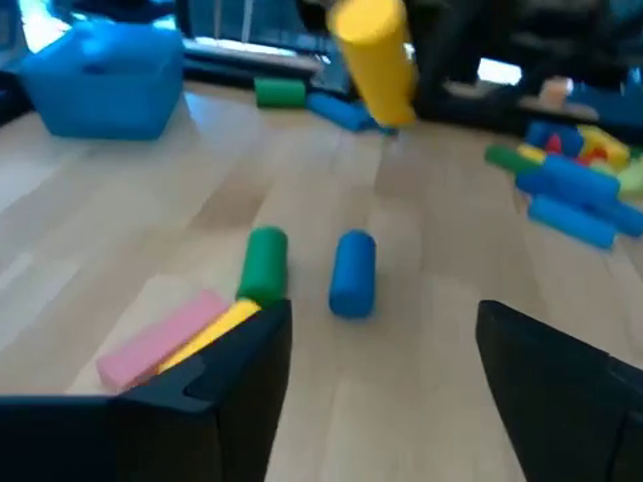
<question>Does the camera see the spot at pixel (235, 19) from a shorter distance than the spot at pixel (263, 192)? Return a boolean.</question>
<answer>false</answer>
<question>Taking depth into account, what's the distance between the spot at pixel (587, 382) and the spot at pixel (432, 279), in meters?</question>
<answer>0.270</answer>
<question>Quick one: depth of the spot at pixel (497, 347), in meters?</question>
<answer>0.091</answer>
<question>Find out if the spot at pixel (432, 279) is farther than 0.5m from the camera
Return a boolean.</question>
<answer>false</answer>
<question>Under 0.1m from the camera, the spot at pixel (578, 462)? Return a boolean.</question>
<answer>true</answer>
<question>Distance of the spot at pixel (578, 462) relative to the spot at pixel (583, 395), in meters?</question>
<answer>0.011</answer>
